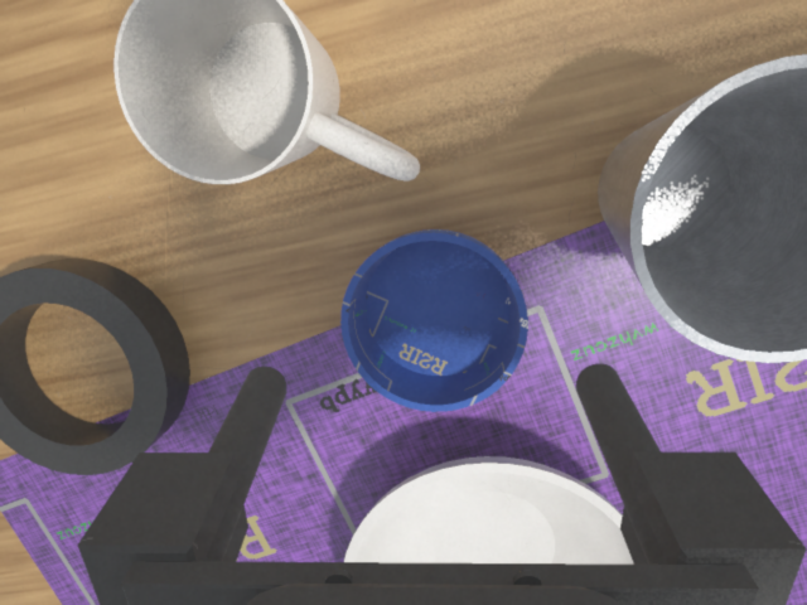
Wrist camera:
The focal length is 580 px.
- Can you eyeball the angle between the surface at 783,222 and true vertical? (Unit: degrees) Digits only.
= 7
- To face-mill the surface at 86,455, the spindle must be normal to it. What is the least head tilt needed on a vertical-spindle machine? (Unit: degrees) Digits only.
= 0
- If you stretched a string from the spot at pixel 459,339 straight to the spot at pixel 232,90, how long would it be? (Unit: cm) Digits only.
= 15
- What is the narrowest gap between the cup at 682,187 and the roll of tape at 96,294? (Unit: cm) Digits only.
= 21
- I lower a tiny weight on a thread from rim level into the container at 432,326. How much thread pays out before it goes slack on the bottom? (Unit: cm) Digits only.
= 3
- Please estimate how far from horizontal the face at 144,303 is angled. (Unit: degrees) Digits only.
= 90
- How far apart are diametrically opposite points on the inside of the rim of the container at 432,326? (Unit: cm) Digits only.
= 7
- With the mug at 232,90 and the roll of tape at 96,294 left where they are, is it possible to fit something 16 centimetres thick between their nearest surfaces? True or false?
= False
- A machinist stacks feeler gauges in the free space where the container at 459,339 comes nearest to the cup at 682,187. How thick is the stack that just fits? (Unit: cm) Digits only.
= 4
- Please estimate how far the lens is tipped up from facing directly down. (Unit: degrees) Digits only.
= 17
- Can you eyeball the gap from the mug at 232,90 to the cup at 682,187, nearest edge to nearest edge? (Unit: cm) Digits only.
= 7
